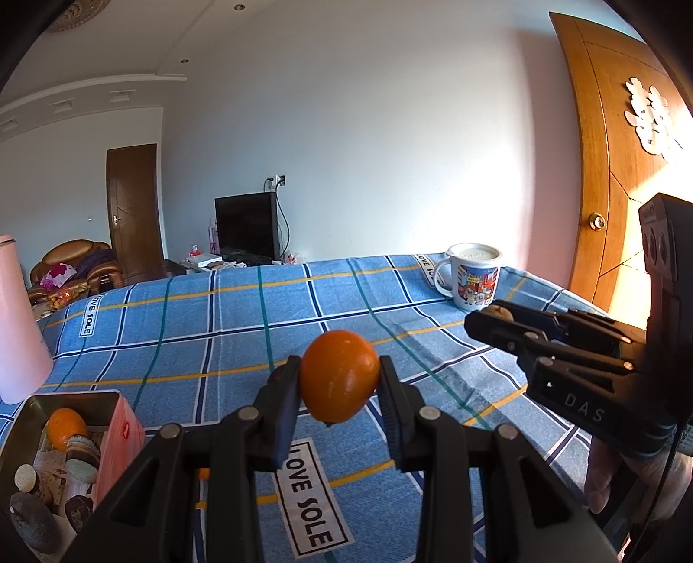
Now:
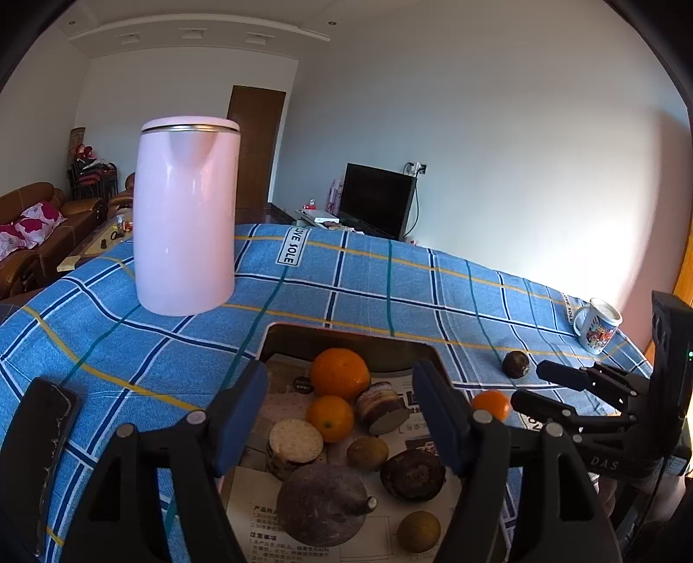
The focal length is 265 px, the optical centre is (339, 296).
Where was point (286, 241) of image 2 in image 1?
[85, 313]
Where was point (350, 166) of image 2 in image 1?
[217, 201]
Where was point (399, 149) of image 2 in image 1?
[257, 168]
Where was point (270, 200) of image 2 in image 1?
[166, 257]
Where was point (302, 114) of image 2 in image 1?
[173, 161]
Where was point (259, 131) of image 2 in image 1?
[139, 190]
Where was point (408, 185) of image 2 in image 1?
[269, 201]
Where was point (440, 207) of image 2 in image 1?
[307, 212]
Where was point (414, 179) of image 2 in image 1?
[273, 193]
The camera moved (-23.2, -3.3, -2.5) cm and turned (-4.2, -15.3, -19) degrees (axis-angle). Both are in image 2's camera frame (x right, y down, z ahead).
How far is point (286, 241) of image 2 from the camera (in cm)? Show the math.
Match in image 1: (85, 313)
Lens distortion: too large to triangulate
Depth ≈ 40.9 cm
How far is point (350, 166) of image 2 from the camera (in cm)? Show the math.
Match in image 1: (217, 201)
Lens distortion: too large to triangulate
Depth ≈ 197.9 cm
